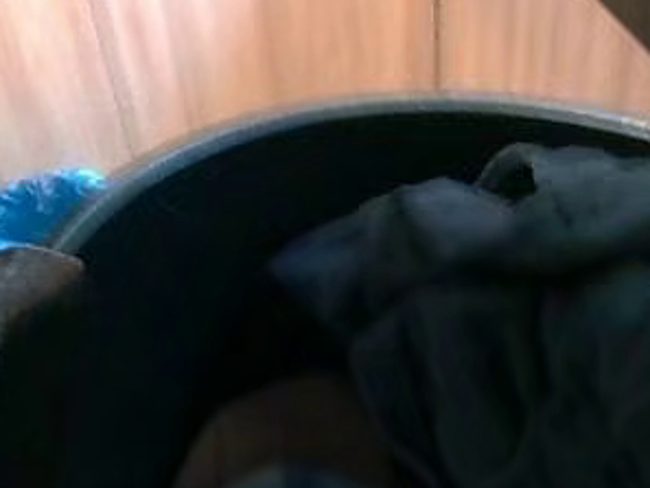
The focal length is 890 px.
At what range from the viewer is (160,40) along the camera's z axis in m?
1.147

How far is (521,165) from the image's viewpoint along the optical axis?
0.340m

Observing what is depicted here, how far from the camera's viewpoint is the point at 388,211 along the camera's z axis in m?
0.346

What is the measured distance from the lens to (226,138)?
36.7 cm

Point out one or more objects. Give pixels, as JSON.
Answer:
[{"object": "clothes", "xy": [519, 366]}]

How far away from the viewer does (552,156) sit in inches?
13.15

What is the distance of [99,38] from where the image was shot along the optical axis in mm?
1135

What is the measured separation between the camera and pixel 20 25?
1114 mm
